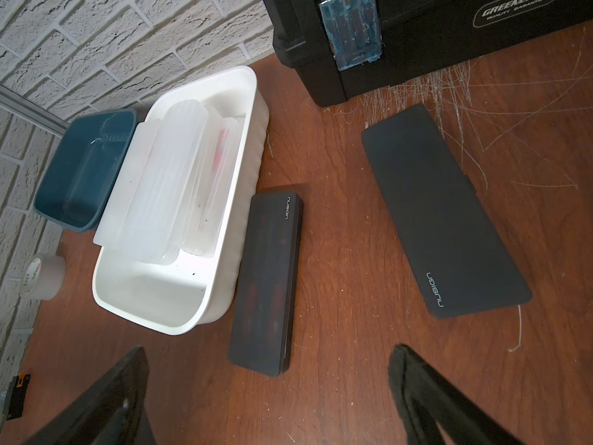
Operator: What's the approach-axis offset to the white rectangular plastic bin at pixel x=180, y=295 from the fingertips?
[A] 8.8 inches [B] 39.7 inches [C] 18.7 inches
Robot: A
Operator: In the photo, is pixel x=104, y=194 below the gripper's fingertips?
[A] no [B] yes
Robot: A
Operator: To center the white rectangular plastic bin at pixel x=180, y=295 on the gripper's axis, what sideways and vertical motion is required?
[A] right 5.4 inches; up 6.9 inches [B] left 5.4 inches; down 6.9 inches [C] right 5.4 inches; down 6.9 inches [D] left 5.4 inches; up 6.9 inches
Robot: B
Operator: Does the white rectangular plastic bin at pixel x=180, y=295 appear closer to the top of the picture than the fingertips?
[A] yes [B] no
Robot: A
